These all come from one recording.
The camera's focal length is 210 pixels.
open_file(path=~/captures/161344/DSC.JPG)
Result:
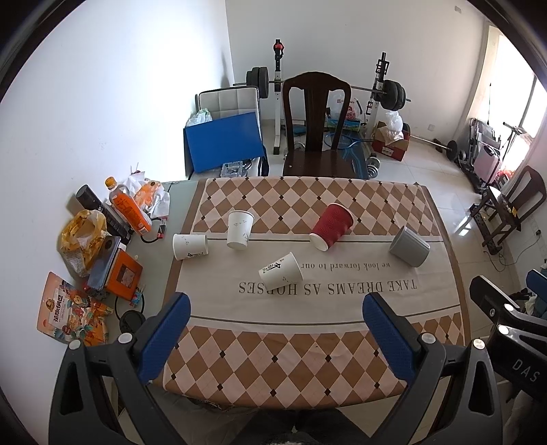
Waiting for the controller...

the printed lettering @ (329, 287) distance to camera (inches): 20
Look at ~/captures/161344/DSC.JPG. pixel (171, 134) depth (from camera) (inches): 37
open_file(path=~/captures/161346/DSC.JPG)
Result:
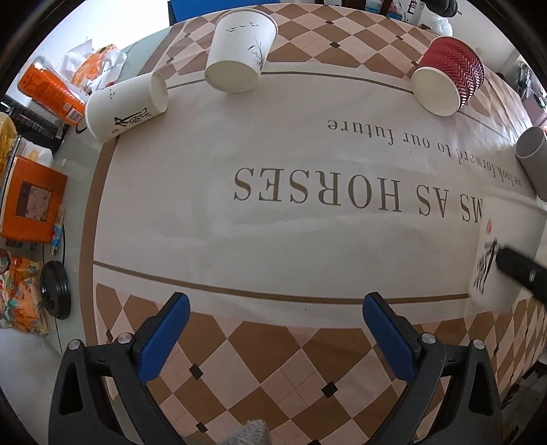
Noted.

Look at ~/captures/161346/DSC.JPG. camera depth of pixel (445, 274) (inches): 6
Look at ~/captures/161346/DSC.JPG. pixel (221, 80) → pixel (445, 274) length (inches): 11
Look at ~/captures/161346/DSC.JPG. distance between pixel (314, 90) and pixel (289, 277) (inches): 7
